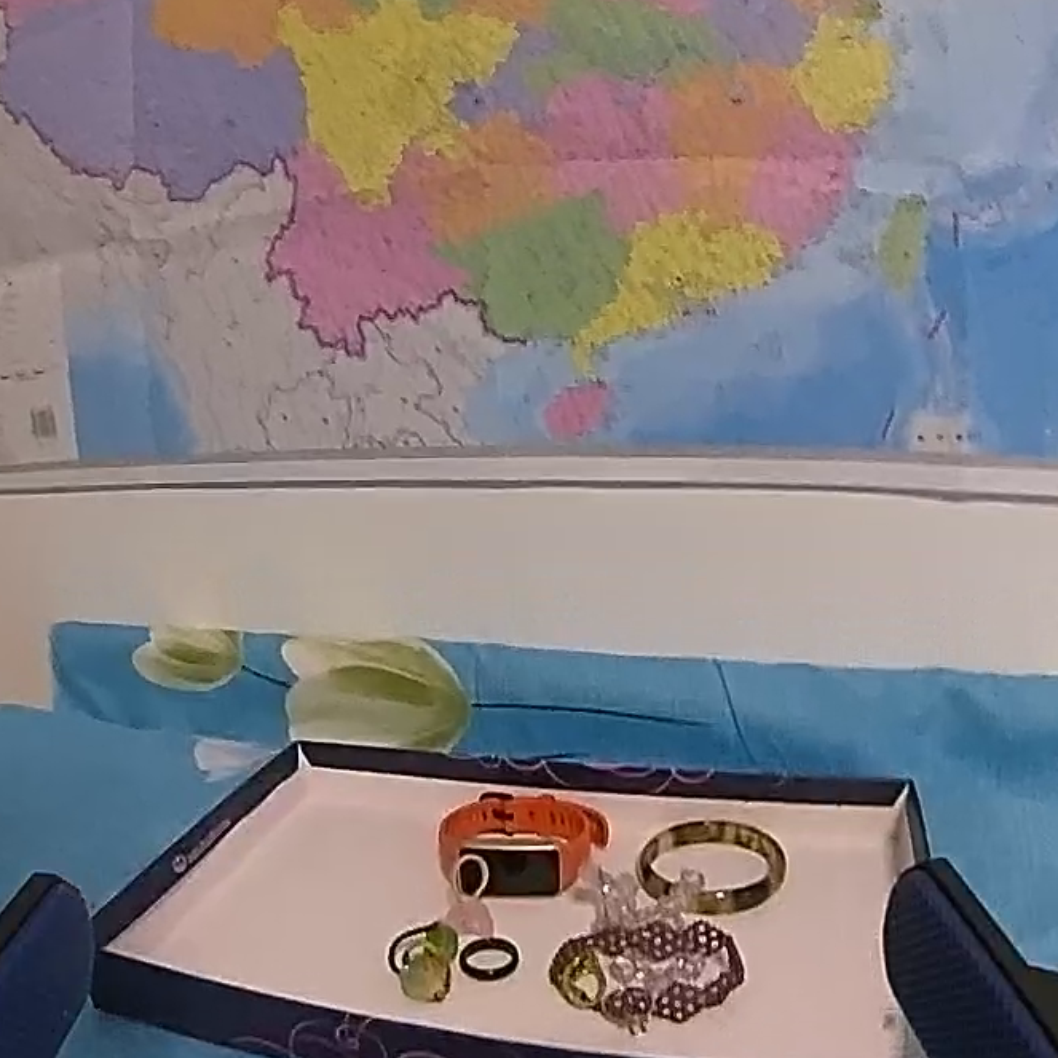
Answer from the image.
What would you say the width of the orange-strapped smartwatch seen at <525, 860> is?

approximately 71 mm

